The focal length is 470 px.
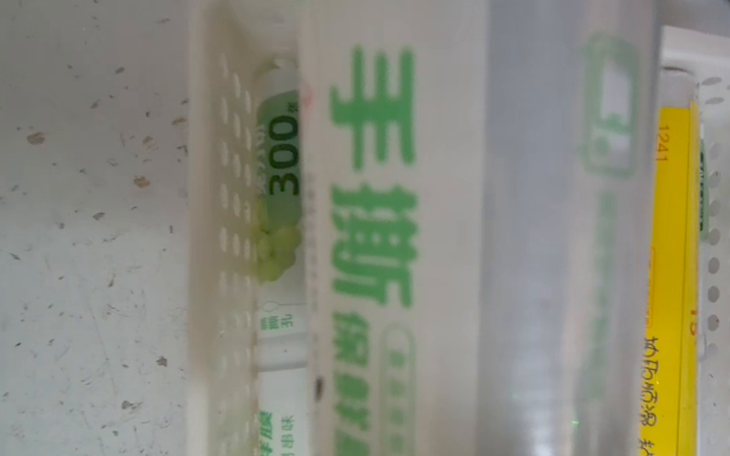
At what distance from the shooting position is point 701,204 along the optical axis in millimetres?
216

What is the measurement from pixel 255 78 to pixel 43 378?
161 millimetres

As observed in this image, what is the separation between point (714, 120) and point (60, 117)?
316 millimetres

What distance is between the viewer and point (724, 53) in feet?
0.61

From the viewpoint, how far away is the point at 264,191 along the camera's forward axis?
21.2cm

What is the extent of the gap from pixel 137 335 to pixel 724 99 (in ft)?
1.00

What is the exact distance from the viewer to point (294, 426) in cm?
19.3

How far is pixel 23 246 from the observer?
0.25 meters

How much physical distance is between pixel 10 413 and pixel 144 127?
0.444ft

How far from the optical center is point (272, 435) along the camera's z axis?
198 millimetres

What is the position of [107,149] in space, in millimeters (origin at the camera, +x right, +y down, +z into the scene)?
(-114, -31, 258)

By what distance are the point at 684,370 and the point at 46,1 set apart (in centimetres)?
32.8

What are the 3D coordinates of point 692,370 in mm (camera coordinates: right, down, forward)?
(146, 58, 176)

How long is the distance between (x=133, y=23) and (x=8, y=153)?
0.256 ft

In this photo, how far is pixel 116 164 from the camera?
25.7cm

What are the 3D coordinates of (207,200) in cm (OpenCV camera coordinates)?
(-4.9, -0.7, 17.3)

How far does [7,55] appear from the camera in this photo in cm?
26.3

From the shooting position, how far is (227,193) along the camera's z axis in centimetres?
18.9
